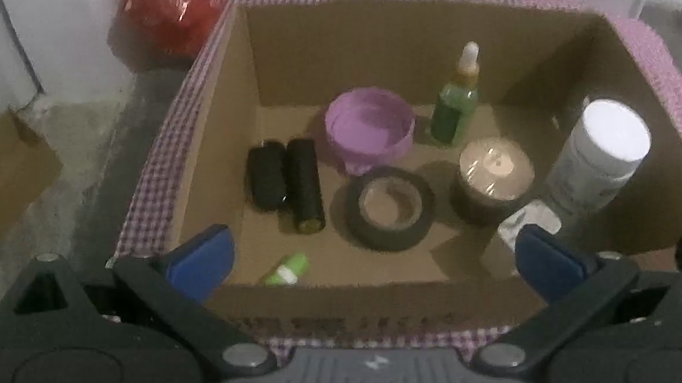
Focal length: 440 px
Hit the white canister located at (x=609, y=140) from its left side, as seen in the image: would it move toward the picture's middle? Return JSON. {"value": "no"}
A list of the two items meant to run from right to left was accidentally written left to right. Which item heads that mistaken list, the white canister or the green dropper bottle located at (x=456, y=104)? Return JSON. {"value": "the green dropper bottle"}
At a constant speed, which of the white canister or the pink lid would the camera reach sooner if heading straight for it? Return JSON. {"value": "the white canister"}
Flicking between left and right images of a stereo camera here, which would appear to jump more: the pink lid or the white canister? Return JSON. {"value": "the white canister"}
